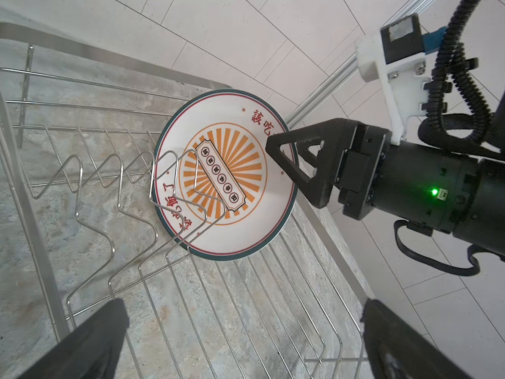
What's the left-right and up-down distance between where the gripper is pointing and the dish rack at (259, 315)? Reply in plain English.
The end effector points straight at the dish rack after shifting 2.4 centimeters to the right and 22.5 centimeters down.

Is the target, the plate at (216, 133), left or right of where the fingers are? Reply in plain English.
Measured against the claw, the plate lies left.

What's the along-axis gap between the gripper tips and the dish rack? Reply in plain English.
The approach depth from the fingertips to the dish rack is about 15.5 centimeters.

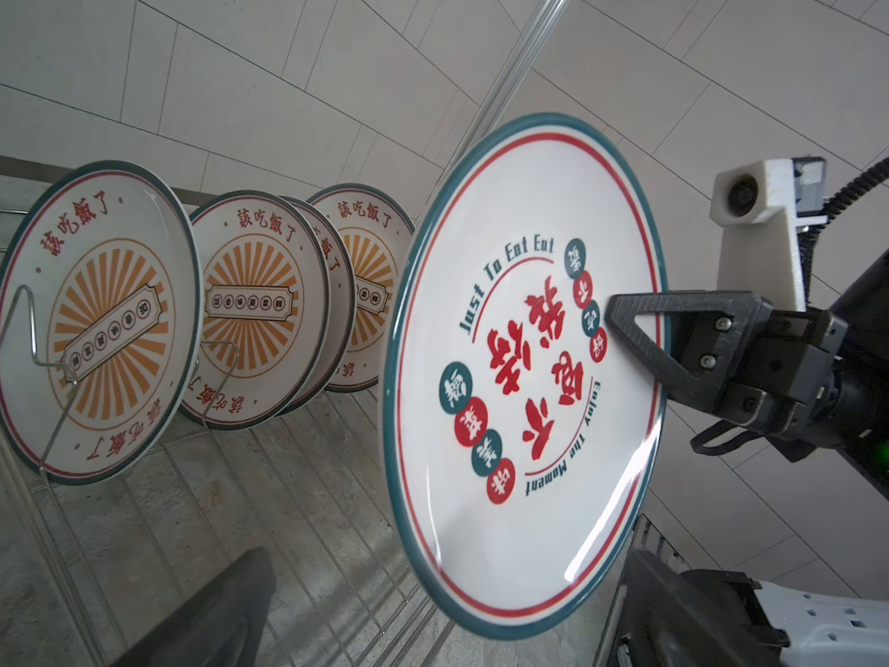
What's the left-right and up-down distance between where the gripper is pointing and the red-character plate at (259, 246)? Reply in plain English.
The end effector points straight at the red-character plate at (259, 246) after shifting 15.3 centimeters to the left and 2.4 centimeters up.

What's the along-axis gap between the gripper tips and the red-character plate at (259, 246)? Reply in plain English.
The approach depth from the fingertips to the red-character plate at (259, 246) is about 25.7 centimeters.

